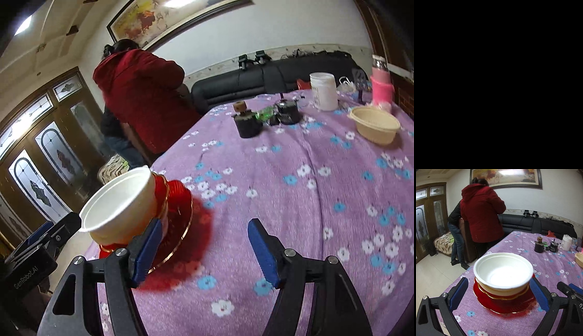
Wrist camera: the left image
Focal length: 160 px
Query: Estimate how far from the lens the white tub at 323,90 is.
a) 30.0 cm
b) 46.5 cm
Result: a)
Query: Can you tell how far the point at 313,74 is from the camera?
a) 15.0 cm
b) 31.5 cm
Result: b)
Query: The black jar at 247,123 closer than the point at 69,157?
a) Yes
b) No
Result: a)
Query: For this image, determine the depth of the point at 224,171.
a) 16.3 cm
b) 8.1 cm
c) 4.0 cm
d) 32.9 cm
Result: d)
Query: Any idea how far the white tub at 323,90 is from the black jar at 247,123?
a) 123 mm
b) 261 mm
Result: b)
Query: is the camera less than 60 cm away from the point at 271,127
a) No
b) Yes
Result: b)
